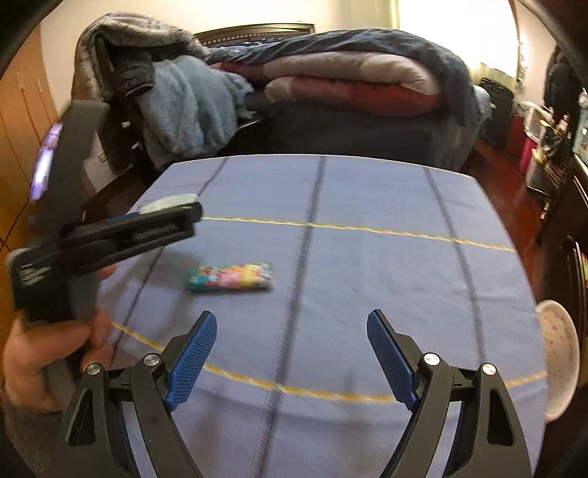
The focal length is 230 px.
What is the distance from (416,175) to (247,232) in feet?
0.82

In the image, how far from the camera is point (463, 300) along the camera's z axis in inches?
6.13

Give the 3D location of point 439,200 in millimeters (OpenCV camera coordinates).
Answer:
(194, -68, 241)

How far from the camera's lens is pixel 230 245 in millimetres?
227

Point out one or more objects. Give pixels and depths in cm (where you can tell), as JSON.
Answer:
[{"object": "pack", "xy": [169, 202]}, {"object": "pink-speckled white bowl", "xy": [559, 353]}, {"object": "colourful candy wrapper", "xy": [230, 278], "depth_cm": 18.8}]

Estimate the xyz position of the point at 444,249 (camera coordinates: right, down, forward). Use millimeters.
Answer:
(160, -4, 194)

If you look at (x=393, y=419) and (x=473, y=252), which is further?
(x=473, y=252)

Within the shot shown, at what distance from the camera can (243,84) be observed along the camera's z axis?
58.9 centimetres

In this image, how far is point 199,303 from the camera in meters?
0.19

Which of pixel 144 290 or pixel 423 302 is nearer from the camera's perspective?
pixel 423 302

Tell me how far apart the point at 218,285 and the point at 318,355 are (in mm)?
102

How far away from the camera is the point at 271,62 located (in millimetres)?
568

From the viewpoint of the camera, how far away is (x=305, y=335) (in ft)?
0.53

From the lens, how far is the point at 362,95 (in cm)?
42.4

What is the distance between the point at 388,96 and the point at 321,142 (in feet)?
0.88

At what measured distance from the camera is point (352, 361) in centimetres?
14.3

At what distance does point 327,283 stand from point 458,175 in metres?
0.30

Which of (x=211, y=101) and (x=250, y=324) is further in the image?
(x=211, y=101)
